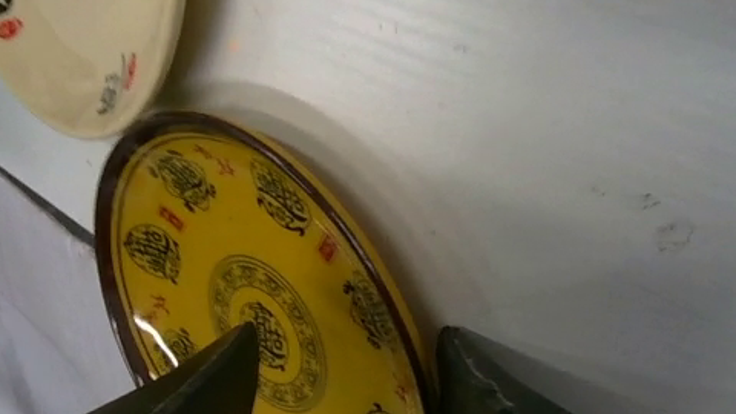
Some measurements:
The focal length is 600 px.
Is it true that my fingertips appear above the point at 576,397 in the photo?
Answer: Yes.
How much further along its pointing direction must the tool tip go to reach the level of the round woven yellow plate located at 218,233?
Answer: About 41 millimeters.
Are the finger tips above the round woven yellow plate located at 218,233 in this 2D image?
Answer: No.
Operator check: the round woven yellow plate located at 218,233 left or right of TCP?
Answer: Confirmed: left.
